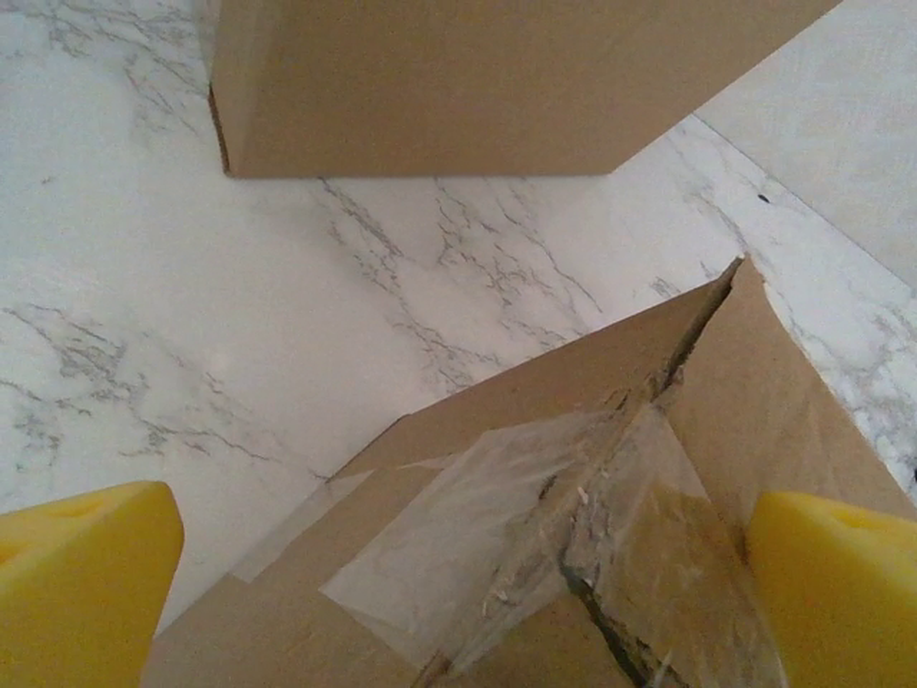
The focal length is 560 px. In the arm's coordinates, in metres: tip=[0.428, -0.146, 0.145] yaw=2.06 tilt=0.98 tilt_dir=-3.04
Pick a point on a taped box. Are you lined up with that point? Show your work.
Taped box: at (606, 576)
Spot straight below the gripper: (462, 516)
Error right in the image: about 0.006 m
Error up in the image: about -0.009 m
Image right, in the arm's axes = (cos(yaw), sin(yaw)) = (cos(2.06), sin(2.06)) = (-0.470, 0.883)
Image up, in the arm's axes = (-sin(yaw), cos(yaw)) = (-0.883, -0.470)
Move = error right * image right + error up * image up = 0.006 * (-0.470, 0.883) + (-0.009) * (-0.883, -0.470) = (0.005, 0.010) m
Goal = tip + move = (0.428, -0.146) + (0.005, 0.010) = (0.433, -0.136) m
Length of the move = sqrt(0.005^2 + 0.010^2) = 0.011 m
Lined up (within 0.02 m)? 0.011 < 0.02, so yes
